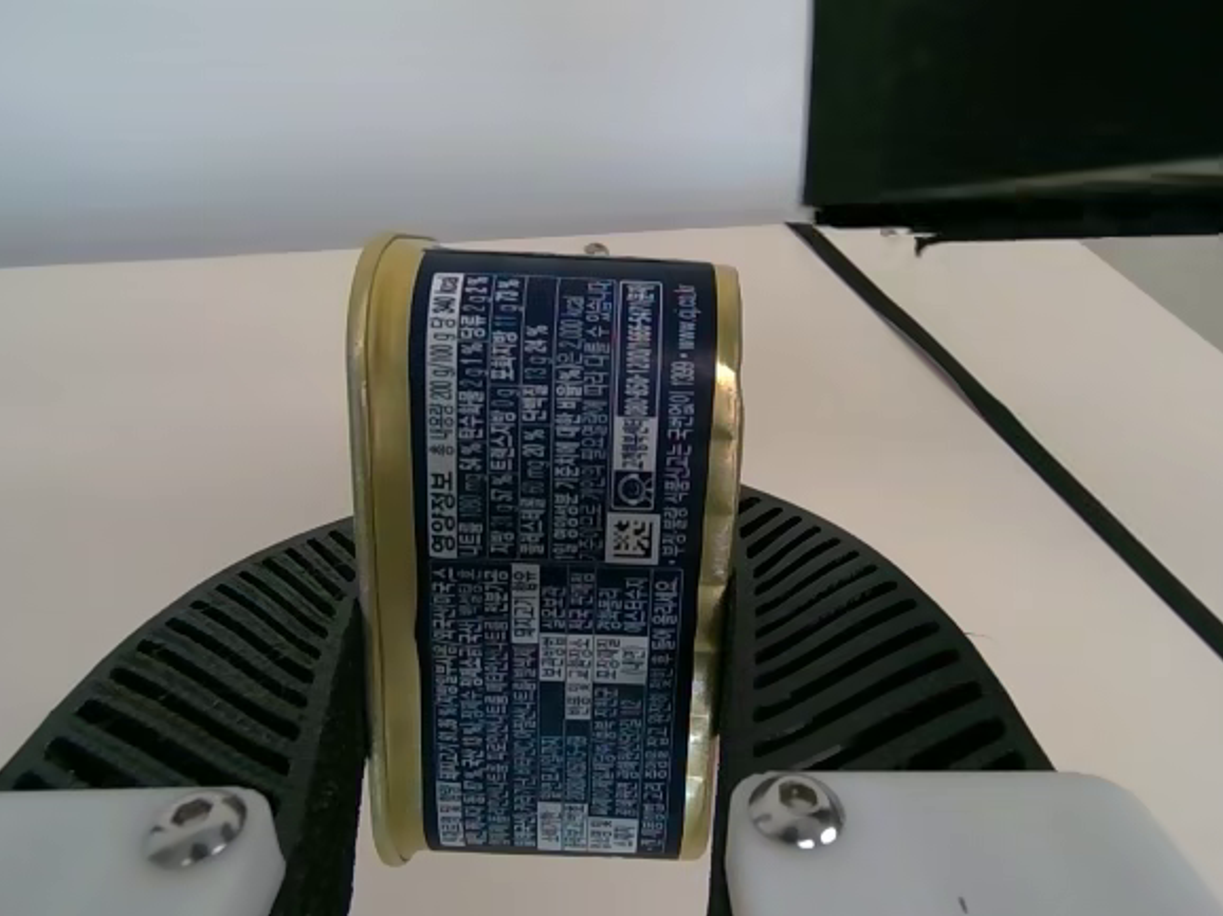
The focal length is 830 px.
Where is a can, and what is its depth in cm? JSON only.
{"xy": [546, 400], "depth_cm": 9.9}
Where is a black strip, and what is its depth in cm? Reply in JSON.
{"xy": [1067, 487], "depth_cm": 46.4}
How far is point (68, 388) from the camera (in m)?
0.32
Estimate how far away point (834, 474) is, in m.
0.41
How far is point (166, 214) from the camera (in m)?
0.41
